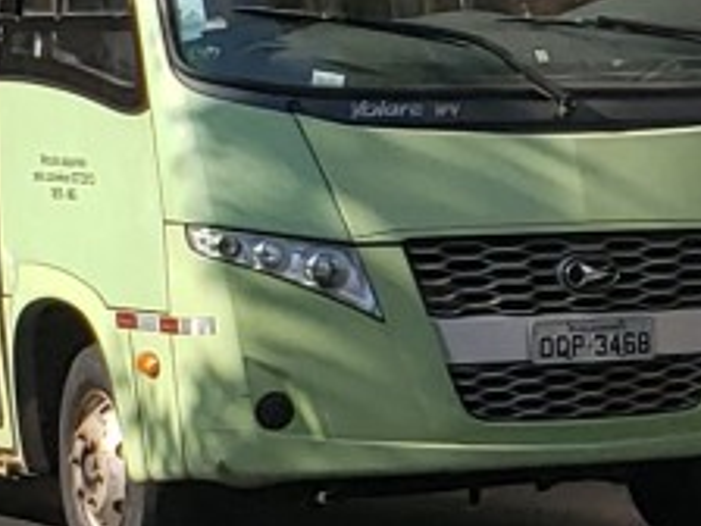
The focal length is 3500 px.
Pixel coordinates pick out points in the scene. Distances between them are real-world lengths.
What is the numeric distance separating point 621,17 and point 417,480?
170cm

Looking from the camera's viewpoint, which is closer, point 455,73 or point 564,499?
point 455,73

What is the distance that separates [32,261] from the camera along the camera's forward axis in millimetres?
11963

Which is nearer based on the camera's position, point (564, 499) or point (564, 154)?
point (564, 154)

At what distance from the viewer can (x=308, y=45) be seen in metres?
11.2

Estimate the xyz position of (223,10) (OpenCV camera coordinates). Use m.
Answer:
(-0.41, -0.81, 11.31)

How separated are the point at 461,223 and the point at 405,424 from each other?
0.66 m

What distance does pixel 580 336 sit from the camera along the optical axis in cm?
1123

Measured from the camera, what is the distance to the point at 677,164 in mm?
11364

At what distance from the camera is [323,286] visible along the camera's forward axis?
36.0 feet

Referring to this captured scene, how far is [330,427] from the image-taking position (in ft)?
36.2

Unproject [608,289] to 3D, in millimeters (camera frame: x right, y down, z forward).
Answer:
(827, 85, 11289)

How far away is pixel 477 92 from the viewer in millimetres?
11219

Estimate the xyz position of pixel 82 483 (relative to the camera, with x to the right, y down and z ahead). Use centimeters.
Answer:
(-91, 75, 1196)

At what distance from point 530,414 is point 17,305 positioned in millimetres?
1962

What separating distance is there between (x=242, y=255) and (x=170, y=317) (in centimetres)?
33

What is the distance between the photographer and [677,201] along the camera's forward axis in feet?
37.3

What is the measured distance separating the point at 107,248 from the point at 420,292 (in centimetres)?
110

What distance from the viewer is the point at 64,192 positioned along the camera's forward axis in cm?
1174

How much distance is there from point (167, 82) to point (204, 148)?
28 centimetres
